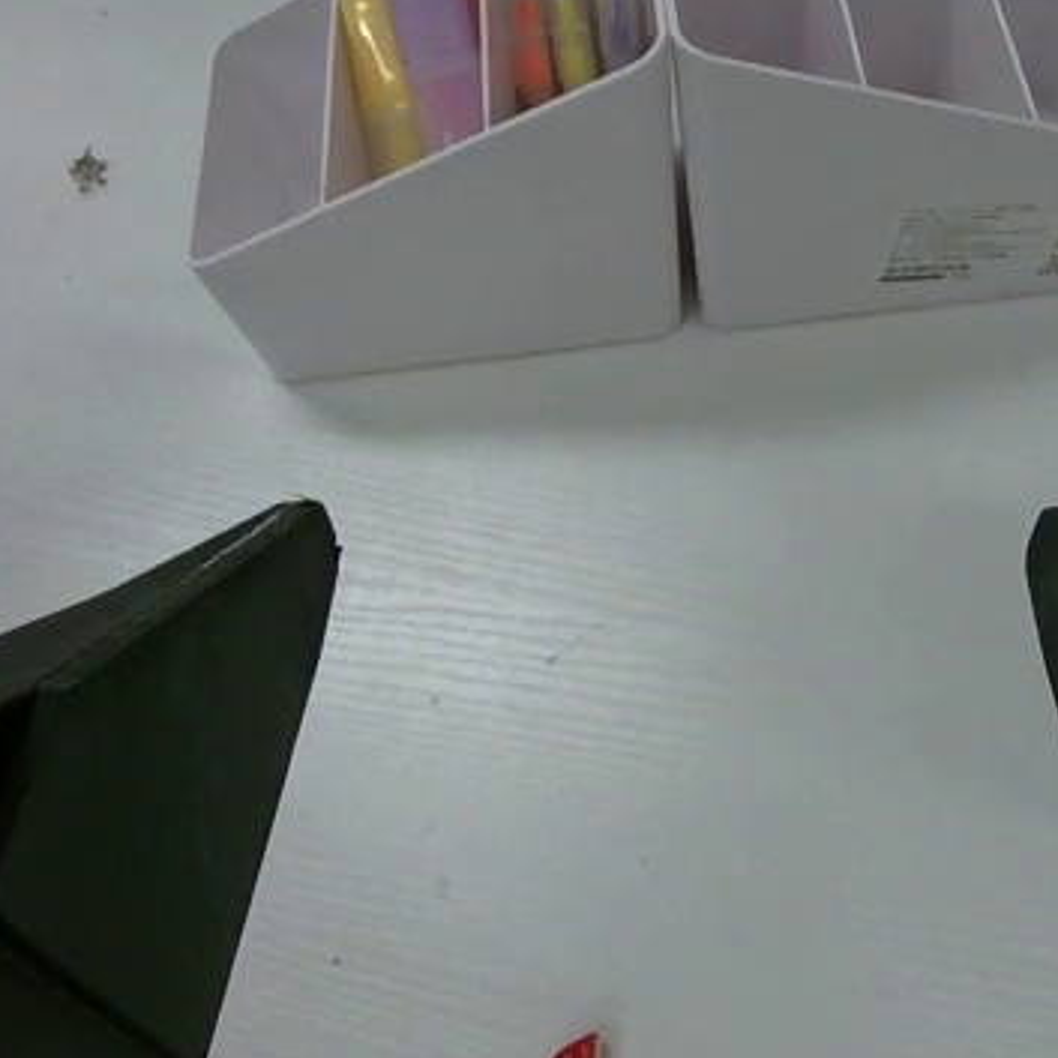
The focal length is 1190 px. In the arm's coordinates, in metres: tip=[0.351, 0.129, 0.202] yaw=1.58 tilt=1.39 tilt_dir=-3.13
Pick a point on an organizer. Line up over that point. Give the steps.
Organizer: at (624, 238)
Spot straight below the gripper: (720, 822)
Error right in the picture: about -0.024 m
Error up in the picture: about 0.151 m
Picture right, in the arm's axes = (cos(yaw), sin(yaw)) = (cos(1.58), sin(1.58)) = (-0.009, 1.000)
Picture up, in the arm's axes = (-sin(yaw), cos(yaw)) = (-1.000, -0.009)
Move = error right * picture right + error up * picture up = -0.024 * (-0.009, 1.000) + 0.151 * (-1.000, -0.009) = (-0.151, -0.025) m
Target = tip + move = (0.351, 0.129) + (-0.151, -0.025) = (0.200, 0.104) m
Length of the move = sqrt((-0.151)^2 + (-0.025)^2) = 0.153 m
Lined up before the move (within 0.02 m)? 0.153 >= 0.02, so no
